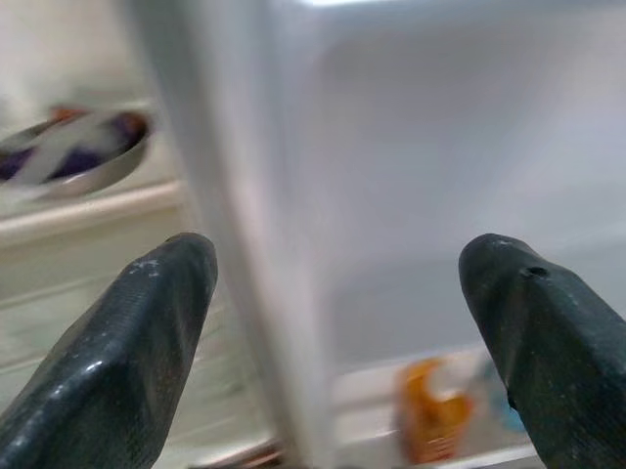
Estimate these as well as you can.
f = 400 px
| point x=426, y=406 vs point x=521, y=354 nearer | point x=521, y=354 |
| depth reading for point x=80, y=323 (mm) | 64 |
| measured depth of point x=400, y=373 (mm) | 386 |
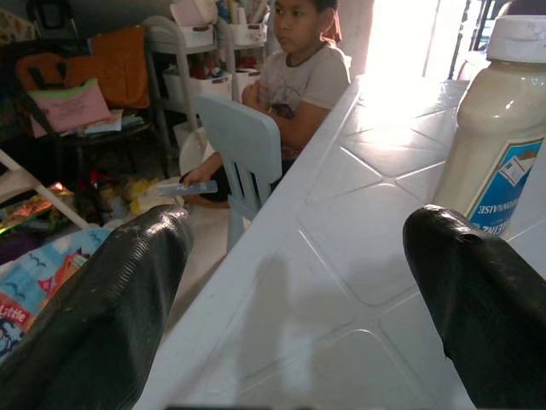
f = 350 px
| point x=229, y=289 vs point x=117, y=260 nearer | point x=117, y=260 |
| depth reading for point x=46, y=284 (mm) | 848 |
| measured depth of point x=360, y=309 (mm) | 196 |
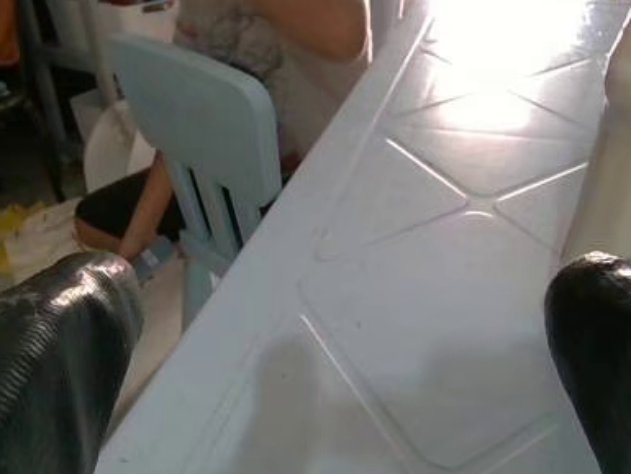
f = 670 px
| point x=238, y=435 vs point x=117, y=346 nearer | point x=117, y=346 |
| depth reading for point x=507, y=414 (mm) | 205 |
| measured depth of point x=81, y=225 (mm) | 1132 |
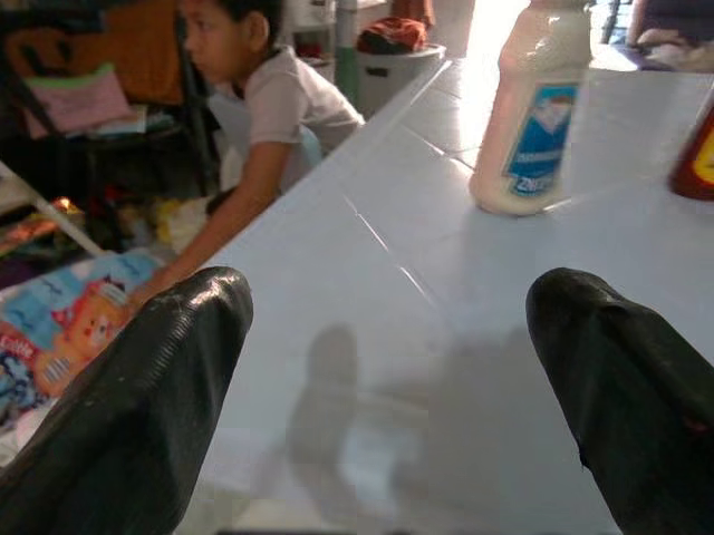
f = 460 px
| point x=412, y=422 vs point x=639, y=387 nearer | point x=639, y=387 |
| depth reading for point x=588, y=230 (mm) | 288 |
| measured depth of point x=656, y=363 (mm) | 64 |
